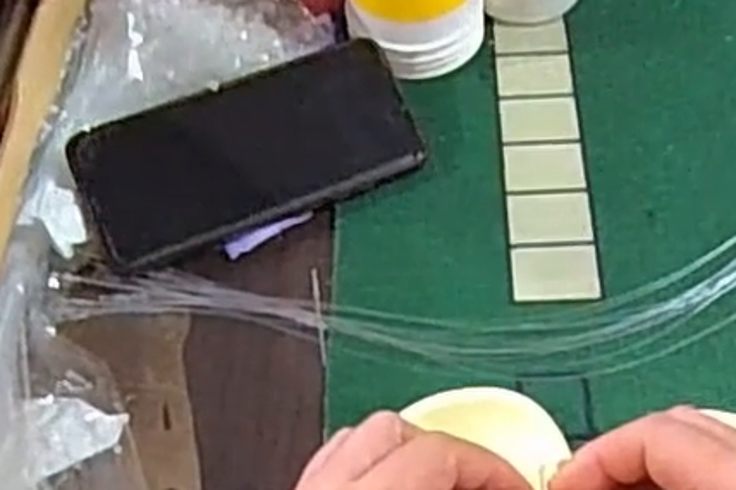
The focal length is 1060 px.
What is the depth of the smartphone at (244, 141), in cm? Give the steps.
Edge pixels: (84, 211), (402, 96)
True span across the view ≈ 16.2 cm
Apparent span = √((402 − 84)² + (211 − 96)²) = 338 px
Distance = focal length × true span / apparent span = 1060 × 16.2 / 338 = 50.8 cm
